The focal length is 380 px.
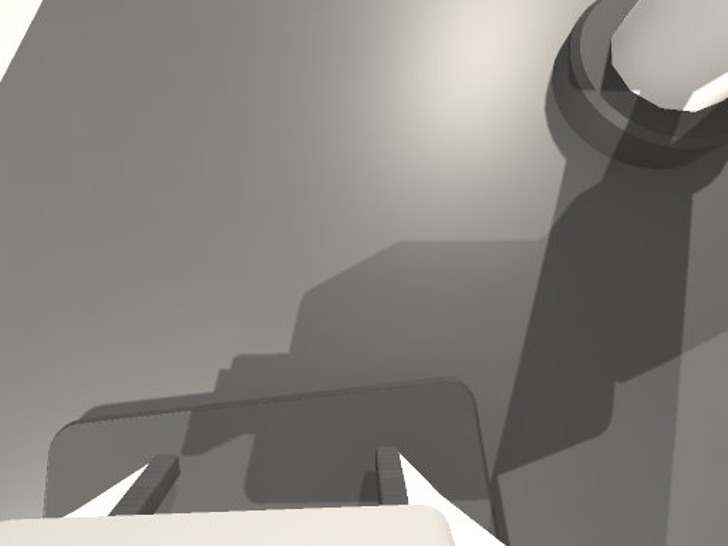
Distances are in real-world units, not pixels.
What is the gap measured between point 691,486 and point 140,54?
31.1 cm

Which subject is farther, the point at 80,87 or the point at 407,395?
the point at 80,87

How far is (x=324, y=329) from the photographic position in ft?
0.52

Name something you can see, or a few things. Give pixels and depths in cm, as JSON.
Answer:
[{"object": "phone", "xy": [283, 451], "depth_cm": 14.0}]

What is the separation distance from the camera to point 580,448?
0.15 meters

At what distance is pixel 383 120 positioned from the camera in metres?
0.18

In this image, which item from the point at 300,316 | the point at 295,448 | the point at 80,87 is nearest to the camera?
the point at 295,448

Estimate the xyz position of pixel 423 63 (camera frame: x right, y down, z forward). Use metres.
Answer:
(0.030, -0.107, 0.193)

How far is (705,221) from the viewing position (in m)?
0.17

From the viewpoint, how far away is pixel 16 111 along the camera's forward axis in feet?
0.60

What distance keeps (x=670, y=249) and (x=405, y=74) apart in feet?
0.48

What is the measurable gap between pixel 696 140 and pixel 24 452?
0.30 m

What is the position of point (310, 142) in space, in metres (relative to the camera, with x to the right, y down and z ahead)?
(-0.025, -0.062, 0.181)

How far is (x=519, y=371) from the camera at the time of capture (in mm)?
156

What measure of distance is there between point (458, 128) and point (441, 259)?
0.07 meters

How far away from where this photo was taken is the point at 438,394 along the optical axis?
145 mm

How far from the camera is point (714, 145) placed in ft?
0.54
